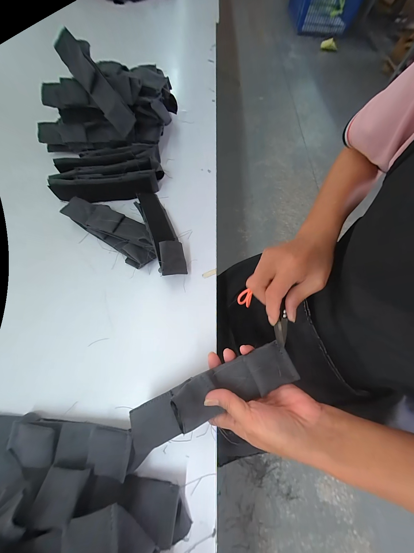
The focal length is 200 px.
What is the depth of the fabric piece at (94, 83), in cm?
40.7
